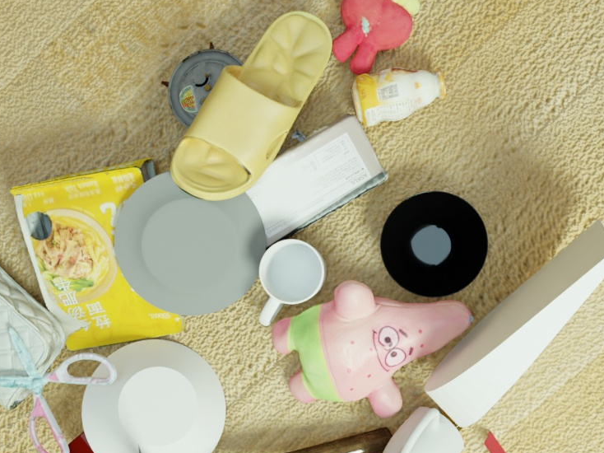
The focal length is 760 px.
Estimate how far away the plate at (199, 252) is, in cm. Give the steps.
Edges: (114, 244), (267, 244)
Physical size ≈ 18.1 cm
Size in the image = 267 - 114 = 153 px
Distance = focal length × physical size / size in the image = 760 × 18.1 / 153 = 89.9 cm
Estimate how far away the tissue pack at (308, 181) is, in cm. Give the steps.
Edges: (257, 212), (371, 145)
Physical size ≈ 16.1 cm
Size in the image = √((371 - 257)² + (212 - 145)²) = 132 px
Distance = focal length × physical size / size in the image = 760 × 16.1 / 132 = 92.7 cm
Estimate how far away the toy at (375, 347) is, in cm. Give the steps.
Edges: (272, 328), (467, 328)
Physical size ≈ 22.9 cm
Size in the image = 467 - 272 = 195 px
Distance = focal length × physical size / size in the image = 760 × 22.9 / 195 = 89.3 cm
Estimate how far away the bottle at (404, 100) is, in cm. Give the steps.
Edges: (353, 102), (444, 82)
Physical size ≈ 11.1 cm
Size in the image = √((444 - 353)² + (102 - 82)²) = 93 px
Distance = focal length × physical size / size in the image = 760 × 11.1 / 93 = 90.7 cm
